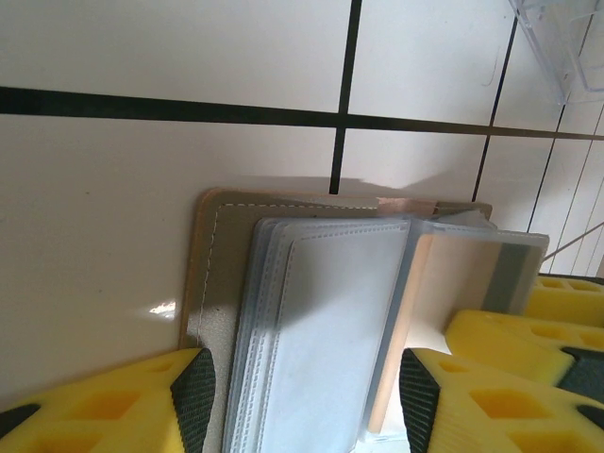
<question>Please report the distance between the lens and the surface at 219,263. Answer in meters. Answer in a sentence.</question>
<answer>The surface at 219,263 lies at roughly 0.090 m from the camera.</answer>
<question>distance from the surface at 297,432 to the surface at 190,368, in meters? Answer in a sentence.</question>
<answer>As the crow flies, the surface at 297,432 to the surface at 190,368 is 0.056 m.</answer>
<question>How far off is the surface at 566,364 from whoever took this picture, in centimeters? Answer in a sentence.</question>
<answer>The surface at 566,364 lies at roughly 10.5 cm from the camera.</answer>
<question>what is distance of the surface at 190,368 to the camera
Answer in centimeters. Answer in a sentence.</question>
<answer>Seen from the camera, the surface at 190,368 lies at a depth of 7.9 cm.</answer>
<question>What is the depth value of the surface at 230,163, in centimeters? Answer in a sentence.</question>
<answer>The surface at 230,163 has a depth from the camera of 8.5 cm.</answer>
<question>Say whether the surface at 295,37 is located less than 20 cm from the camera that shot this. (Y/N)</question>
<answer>Y</answer>
